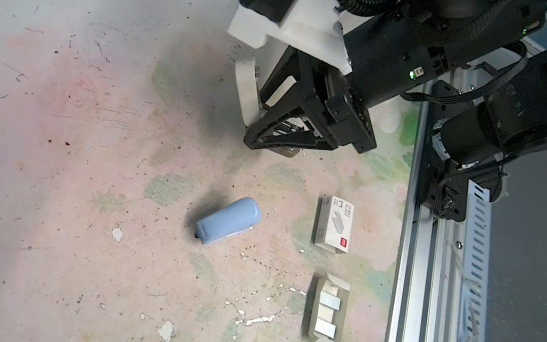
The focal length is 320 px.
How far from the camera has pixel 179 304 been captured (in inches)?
11.04

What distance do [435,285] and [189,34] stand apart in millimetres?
412

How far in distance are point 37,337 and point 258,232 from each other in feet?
0.721

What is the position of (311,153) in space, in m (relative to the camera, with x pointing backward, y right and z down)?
(-0.407, 0.042, -0.019)

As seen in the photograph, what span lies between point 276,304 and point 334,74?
211 millimetres

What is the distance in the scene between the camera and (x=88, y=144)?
0.285 metres

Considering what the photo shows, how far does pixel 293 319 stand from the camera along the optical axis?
329 mm

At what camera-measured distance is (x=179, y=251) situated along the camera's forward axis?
295 mm

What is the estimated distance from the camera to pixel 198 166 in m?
0.331

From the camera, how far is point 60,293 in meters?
0.237

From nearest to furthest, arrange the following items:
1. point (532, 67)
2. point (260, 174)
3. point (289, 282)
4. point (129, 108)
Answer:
point (129, 108) < point (289, 282) < point (260, 174) < point (532, 67)

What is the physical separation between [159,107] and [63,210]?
139mm

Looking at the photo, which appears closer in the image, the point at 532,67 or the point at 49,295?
the point at 49,295

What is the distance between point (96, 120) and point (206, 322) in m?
0.216

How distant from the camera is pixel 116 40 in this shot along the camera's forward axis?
33.3 centimetres

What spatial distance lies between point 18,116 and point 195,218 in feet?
0.635

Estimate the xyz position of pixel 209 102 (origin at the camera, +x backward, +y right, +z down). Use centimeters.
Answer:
(-36.2, -7.7, -7.3)

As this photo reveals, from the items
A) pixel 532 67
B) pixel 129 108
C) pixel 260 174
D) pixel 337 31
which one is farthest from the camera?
pixel 532 67

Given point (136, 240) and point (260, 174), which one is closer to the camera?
point (136, 240)

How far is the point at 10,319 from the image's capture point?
0.215m

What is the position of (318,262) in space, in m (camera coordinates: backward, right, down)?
(-0.363, 0.045, 0.096)

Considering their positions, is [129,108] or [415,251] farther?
[415,251]

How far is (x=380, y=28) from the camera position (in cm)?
23.5
